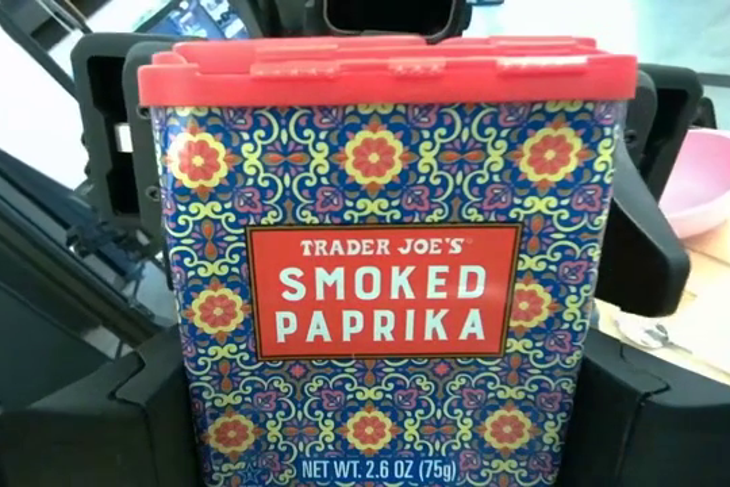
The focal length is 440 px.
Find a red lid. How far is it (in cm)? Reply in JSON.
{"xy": [315, 69], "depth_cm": 5.5}
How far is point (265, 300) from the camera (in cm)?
6.6
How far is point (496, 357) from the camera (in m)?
0.068
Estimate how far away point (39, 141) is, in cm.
272.9
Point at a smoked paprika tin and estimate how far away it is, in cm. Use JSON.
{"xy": [388, 163], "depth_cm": 5.9}
